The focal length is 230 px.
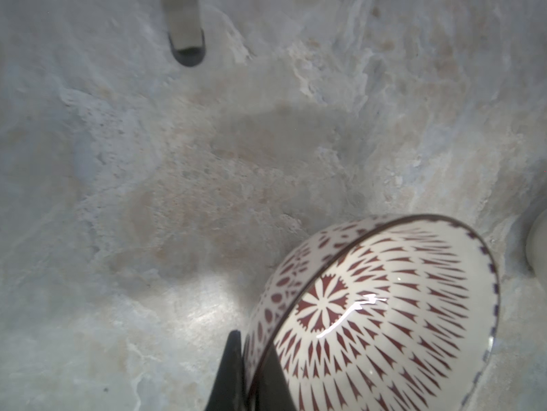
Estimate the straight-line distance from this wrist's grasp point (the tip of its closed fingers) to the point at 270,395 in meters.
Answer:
0.033

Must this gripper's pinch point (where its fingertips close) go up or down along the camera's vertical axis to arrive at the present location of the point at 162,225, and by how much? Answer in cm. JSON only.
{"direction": "up", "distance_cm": 4.3}

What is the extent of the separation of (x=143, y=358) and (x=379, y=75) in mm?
202

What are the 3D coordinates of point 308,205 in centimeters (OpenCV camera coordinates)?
(2.0, 0.0, 13.8)

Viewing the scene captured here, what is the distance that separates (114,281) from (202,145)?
0.080m

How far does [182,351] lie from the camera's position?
0.128 meters

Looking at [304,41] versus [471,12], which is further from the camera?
[471,12]

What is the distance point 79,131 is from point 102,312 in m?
0.086

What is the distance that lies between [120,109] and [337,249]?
111 millimetres

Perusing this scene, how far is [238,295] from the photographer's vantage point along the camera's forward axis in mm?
133

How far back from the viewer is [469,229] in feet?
0.291

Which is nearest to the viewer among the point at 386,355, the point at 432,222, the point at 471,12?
the point at 432,222

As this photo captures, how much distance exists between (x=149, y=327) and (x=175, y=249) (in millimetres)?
44

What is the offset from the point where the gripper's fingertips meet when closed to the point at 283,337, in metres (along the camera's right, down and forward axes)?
(0.014, 0.012, 0.028)

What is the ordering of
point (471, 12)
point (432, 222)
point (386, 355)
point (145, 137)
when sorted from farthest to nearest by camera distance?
point (471, 12) → point (386, 355) → point (145, 137) → point (432, 222)

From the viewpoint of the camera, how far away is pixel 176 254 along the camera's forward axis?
120mm

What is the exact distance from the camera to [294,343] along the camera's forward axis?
0.410 ft

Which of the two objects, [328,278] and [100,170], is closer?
[100,170]

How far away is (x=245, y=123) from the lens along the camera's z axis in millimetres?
121

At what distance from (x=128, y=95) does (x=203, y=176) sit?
4.9cm

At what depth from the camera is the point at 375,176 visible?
0.148 meters

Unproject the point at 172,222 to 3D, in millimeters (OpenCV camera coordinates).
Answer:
(-54, 8, 117)

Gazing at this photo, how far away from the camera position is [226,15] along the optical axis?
0.364 feet

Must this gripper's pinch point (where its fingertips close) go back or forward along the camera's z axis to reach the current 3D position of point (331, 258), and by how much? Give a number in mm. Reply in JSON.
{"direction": "back", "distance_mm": 25}

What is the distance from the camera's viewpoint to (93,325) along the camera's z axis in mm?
112

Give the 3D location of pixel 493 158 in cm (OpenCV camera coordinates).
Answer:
(15.1, -3.0, 17.3)
